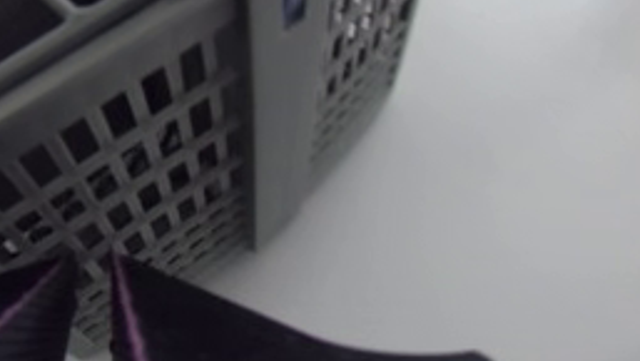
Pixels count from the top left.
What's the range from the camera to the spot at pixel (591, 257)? approx. 18.7 centimetres
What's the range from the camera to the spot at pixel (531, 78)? approx. 22.1 centimetres
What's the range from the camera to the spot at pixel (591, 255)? approx. 18.8 centimetres
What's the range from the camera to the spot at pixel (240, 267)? approx. 17.6 centimetres
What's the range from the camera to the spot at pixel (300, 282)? approx. 17.5 centimetres
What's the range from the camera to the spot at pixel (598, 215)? approx. 19.5 centimetres
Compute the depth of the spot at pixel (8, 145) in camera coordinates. approx. 7.8 centimetres
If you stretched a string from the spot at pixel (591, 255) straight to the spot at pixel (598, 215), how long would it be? approx. 1.6 centimetres
